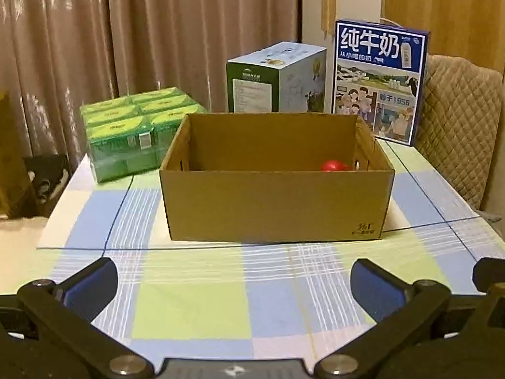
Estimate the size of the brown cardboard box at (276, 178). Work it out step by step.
Physical size ≈ 32.9 cm
Endpoints: (160, 178), (393, 178)
Size in pixels = 393 - 160 = 233 px
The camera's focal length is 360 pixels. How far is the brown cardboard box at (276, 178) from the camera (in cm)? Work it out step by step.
Depth = focal length · physical size / size in pixels = 360 · 32.9 / 233 = 50.8 cm
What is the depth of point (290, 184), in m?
0.492
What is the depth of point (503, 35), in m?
0.843
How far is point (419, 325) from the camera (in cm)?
7.1
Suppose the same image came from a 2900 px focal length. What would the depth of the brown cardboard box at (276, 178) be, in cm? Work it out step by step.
Depth = focal length · physical size / size in pixels = 2900 · 32.9 / 233 = 409.5 cm
